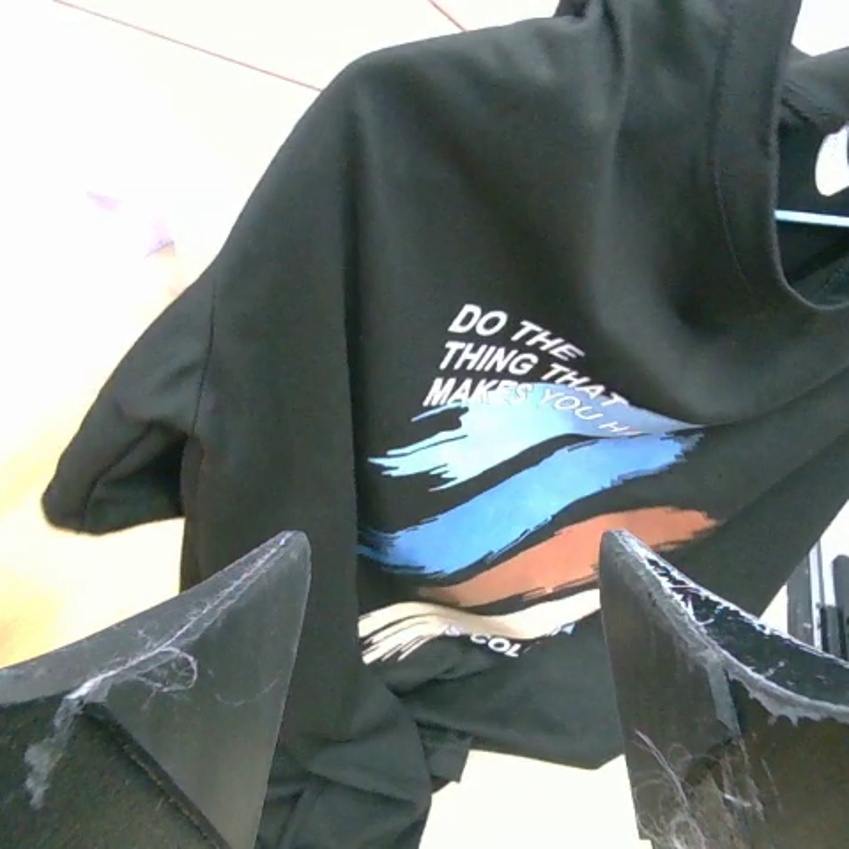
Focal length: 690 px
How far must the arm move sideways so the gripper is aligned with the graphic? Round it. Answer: Right 1in
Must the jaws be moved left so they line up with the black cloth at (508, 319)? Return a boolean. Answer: False
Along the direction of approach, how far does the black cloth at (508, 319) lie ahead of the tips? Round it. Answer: 5in
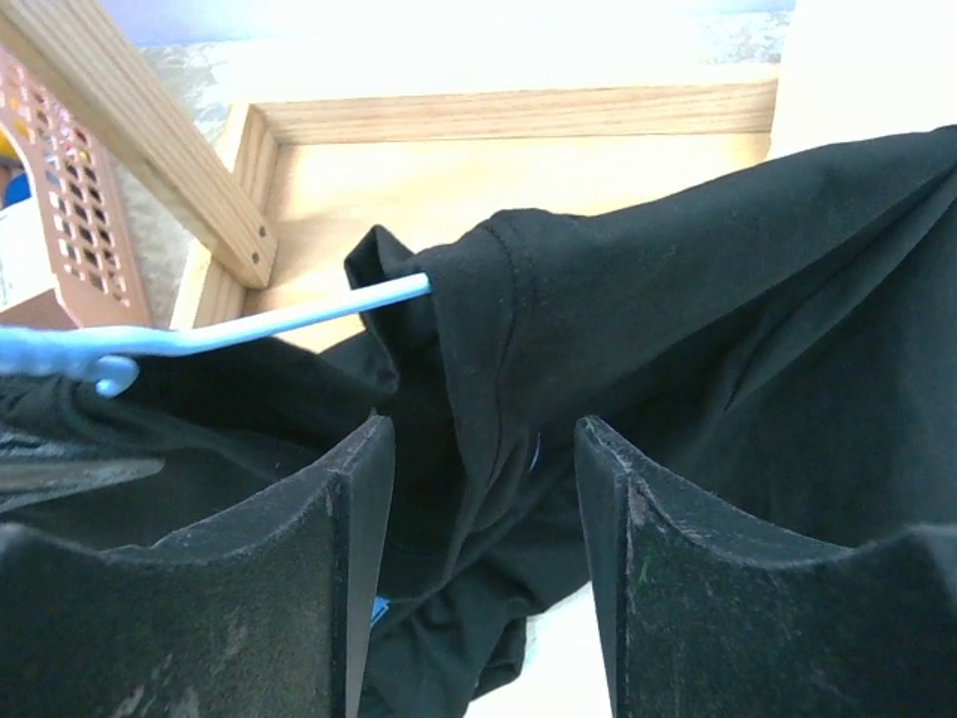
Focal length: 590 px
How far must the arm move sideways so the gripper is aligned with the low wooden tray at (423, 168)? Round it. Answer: Left 2in
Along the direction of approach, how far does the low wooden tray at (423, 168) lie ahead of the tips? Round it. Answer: 12in
